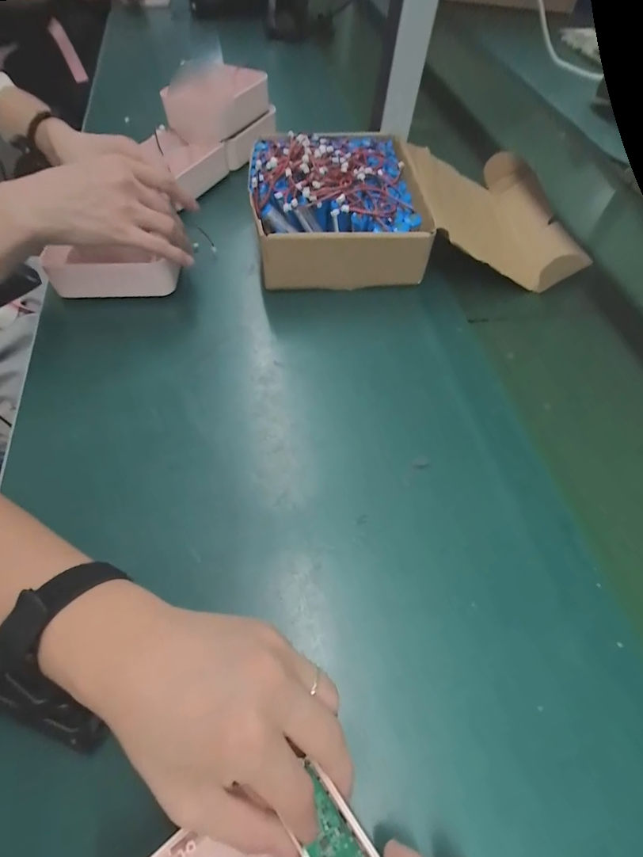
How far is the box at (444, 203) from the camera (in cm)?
53.3
